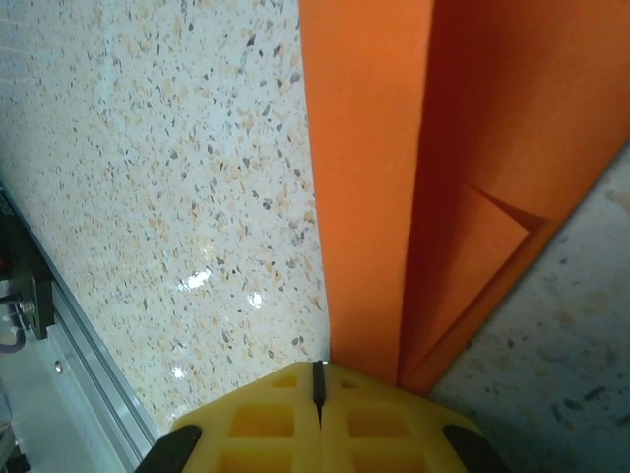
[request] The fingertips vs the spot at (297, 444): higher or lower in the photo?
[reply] Higher
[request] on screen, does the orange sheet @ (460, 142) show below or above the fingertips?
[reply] Above
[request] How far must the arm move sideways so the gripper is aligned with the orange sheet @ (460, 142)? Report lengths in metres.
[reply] Right 0.021 m
